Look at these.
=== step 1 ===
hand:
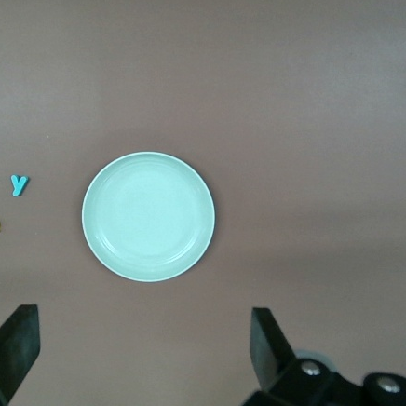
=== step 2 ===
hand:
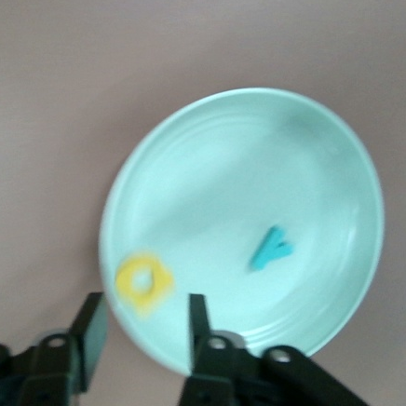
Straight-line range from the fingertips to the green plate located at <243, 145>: 5.4 inches.
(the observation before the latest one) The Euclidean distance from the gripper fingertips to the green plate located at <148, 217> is 15.6 inches.
